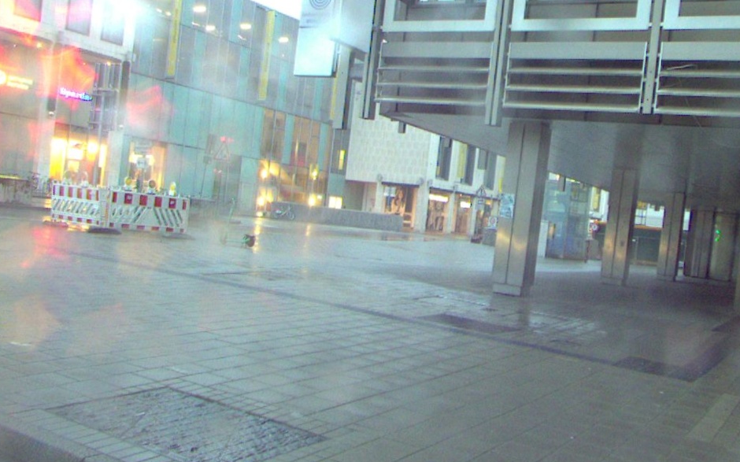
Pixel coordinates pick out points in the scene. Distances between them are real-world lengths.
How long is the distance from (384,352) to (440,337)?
1.48 meters

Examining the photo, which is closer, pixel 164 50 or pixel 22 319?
pixel 22 319

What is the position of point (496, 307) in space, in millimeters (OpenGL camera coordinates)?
(2076, -1198, -12538)

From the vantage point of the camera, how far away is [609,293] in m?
17.0

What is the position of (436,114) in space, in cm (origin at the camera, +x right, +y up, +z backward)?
(127, 211, -1457)

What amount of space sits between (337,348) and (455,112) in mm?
7654

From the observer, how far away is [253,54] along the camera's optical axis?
6843 centimetres

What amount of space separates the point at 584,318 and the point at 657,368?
374 cm

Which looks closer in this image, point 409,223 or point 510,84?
point 510,84

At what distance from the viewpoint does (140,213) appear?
2014 cm

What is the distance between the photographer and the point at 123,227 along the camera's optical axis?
19872 mm

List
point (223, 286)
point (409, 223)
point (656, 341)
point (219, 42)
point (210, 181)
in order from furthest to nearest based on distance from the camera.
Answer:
point (409, 223) → point (219, 42) → point (210, 181) → point (223, 286) → point (656, 341)

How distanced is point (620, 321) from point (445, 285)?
3.89 metres

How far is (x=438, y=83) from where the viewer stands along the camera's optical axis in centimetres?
1336

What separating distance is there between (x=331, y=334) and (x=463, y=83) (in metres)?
7.27

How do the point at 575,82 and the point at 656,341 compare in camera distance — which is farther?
the point at 575,82

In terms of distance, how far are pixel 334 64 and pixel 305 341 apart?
9879mm

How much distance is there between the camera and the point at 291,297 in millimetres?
11050

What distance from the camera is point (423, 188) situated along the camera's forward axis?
7496 cm

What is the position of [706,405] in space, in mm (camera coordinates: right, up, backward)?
(3007, -1500, -6759)

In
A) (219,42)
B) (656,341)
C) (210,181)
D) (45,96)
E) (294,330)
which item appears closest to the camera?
(294,330)

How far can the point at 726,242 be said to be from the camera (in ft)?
108

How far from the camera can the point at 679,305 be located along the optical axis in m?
15.4
